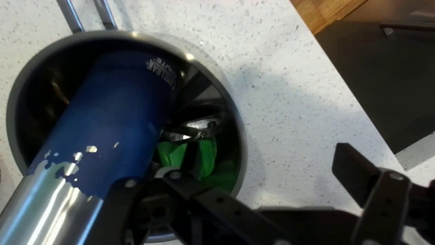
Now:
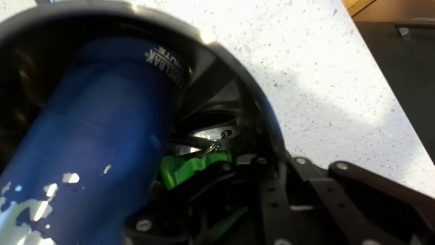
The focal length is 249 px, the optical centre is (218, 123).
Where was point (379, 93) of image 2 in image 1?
[339, 91]
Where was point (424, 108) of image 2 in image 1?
[397, 102]
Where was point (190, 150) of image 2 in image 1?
[183, 137]
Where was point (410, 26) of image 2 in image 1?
[393, 26]
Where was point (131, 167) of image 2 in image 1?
[136, 148]
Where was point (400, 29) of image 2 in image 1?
[385, 29]
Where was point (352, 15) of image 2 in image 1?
[348, 14]
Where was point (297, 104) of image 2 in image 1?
[272, 101]
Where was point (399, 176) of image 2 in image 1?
hidden
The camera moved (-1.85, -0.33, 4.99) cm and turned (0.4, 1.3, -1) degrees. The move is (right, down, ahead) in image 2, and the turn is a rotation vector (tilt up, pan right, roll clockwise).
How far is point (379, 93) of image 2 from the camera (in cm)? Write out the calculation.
In image 1: (339, 91)
Lens distortion: small
With the camera's turn undone = (339, 91) rotated by (-0.4, -1.3, 1) degrees = (333, 95)
Shift in x = 333 - 379 = -46 px
Pixels from centre = 333 - 218 = 115 px
Depth = (focal length · move right - pixels from centre · move ahead) / shift = (249 · (-1.85) - 115 · 4.99) / (-46) = (-460.65 - 573.85) / (-46) = -1034.5 / (-46) = 22.5 cm
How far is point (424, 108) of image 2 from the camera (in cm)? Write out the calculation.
In image 1: (397, 102)
Lens distortion: small
With the camera's turn undone = (397, 102) rotated by (-0.4, -1.3, 1) degrees = (389, 107)
Shift in x = 389 - 424 = -35 px
Pixels from centre = 389 - 218 = 171 px
Depth = (focal length · move right - pixels from centre · move ahead) / shift = (249 · (-1.85) - 171 · 4.99) / (-35) = (-460.65 - 853.29) / (-35) = -1313.94 / (-35) = 37.5 cm
